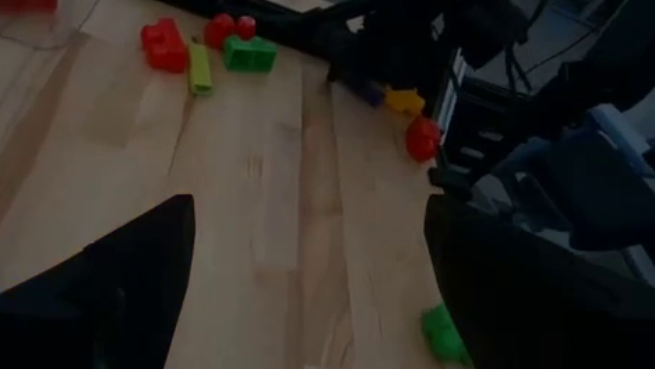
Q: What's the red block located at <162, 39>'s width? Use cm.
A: 4.4 centimetres
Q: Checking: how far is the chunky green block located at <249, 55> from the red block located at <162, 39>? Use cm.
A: 10.8 centimetres
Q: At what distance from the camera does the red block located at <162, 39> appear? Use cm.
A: 51.9 centimetres
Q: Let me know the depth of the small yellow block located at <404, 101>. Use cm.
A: 64.3 centimetres
